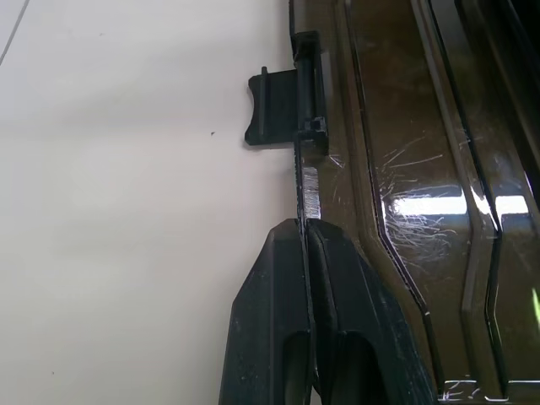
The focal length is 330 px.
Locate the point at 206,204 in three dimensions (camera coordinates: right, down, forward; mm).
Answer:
(-23, 0, 119)

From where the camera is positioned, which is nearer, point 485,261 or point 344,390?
point 344,390

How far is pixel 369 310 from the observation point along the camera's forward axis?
62 mm

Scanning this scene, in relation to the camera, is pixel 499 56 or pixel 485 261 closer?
pixel 485 261

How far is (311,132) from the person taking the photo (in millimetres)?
113

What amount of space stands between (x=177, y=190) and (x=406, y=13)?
118 millimetres

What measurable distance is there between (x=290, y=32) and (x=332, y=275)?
0.111 meters

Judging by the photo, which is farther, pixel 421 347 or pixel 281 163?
pixel 281 163

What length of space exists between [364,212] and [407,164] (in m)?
0.023

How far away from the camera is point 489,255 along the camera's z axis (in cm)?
9.5

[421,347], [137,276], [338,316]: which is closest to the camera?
[338,316]

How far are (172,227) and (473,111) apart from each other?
11.3 centimetres

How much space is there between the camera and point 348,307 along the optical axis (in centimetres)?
6.2

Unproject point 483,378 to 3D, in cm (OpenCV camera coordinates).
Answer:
(5.3, 4.4, 8.2)

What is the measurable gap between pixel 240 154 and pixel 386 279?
68 millimetres

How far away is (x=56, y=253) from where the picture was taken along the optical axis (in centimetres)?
11.9

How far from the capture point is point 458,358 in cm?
8.5

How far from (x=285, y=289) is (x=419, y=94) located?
0.310 ft

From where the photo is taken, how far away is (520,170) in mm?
104

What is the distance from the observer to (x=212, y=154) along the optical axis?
0.128m

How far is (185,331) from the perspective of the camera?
4.00 inches

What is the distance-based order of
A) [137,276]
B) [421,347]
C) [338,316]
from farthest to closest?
[137,276] > [421,347] > [338,316]

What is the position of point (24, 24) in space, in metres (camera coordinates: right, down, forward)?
(-0.134, -0.098, 0.179)
